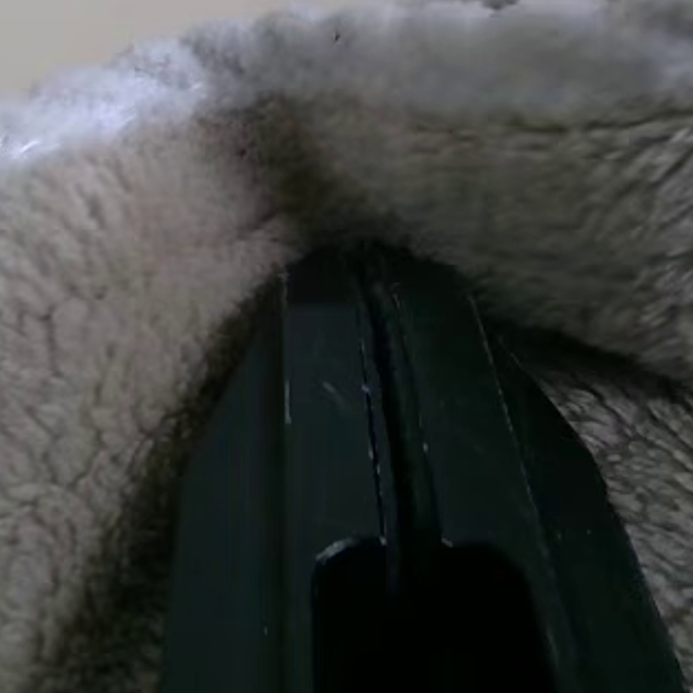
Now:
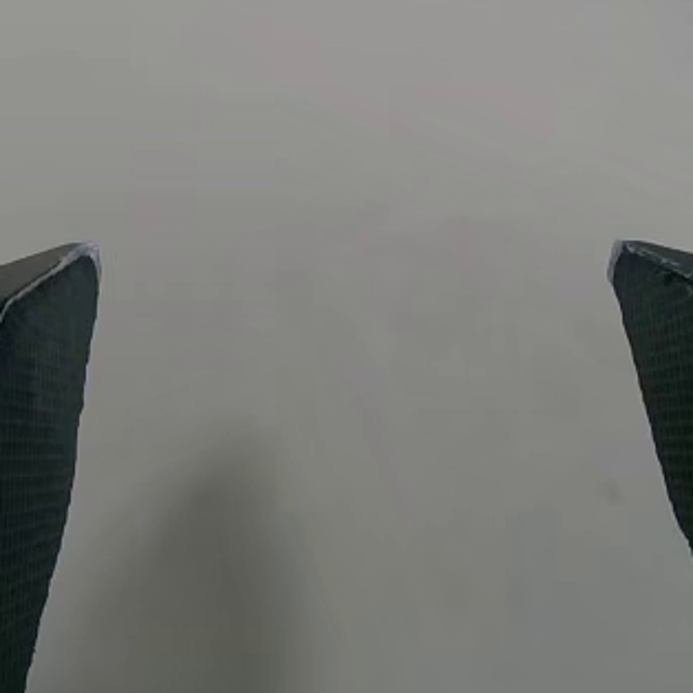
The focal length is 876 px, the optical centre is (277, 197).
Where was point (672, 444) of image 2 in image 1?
on the gripper
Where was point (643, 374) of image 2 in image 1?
on the gripper
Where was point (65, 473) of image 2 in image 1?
on the gripper
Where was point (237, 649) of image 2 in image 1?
out of view
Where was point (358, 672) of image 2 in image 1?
out of view
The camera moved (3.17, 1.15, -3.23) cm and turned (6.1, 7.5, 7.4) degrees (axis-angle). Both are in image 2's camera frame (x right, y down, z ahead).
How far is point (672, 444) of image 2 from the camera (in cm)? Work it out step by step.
In image 1: it moves with the camera, so can't triangulate
Depth: about 8.9 cm
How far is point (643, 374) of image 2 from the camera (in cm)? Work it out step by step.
In image 1: it moves with the camera, so can't triangulate
Depth: about 9.6 cm
